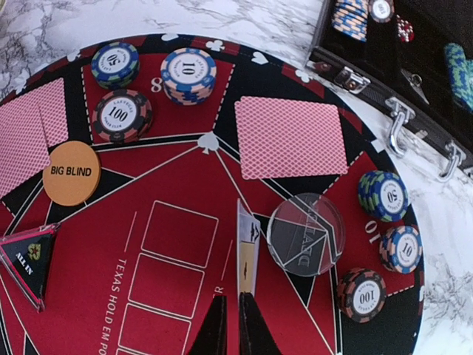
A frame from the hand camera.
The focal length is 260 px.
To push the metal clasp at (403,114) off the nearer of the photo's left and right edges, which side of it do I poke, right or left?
left
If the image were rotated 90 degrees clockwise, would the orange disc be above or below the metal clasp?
above
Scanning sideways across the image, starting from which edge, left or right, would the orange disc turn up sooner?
left
